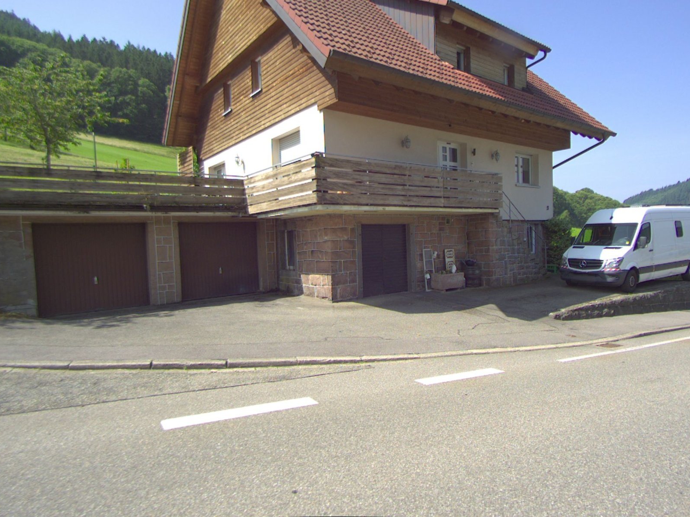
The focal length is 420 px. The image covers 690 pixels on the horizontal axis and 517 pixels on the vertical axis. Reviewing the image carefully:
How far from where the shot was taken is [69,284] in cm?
1033

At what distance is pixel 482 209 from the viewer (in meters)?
14.0

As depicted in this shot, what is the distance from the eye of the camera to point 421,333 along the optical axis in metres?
8.03

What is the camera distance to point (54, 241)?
400 inches

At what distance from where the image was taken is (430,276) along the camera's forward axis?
13217 mm

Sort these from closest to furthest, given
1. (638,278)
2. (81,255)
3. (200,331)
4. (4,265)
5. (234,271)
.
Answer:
1. (200,331)
2. (4,265)
3. (81,255)
4. (234,271)
5. (638,278)

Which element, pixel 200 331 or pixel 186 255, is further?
pixel 186 255

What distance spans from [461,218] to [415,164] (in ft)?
13.5

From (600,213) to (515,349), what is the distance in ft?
30.9

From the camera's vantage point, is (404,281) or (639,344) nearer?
(639,344)

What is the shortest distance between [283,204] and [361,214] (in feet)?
7.94

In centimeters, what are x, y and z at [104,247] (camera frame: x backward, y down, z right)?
(-1080, -28, -615)

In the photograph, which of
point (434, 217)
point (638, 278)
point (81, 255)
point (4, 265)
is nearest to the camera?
point (4, 265)

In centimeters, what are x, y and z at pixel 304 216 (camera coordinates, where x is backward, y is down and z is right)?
(-1181, -111, -113)

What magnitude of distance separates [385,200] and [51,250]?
26.7ft

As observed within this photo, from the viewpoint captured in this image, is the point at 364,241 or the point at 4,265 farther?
the point at 364,241

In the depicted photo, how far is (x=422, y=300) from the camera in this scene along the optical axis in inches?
440

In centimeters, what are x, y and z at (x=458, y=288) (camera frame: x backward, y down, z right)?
(-1312, 88, 351)

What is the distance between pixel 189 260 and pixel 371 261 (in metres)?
5.21

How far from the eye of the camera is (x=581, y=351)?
7.31 metres

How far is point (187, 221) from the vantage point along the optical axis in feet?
39.5

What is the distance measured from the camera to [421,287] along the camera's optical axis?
13184 mm

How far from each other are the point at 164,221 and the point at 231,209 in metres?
1.77
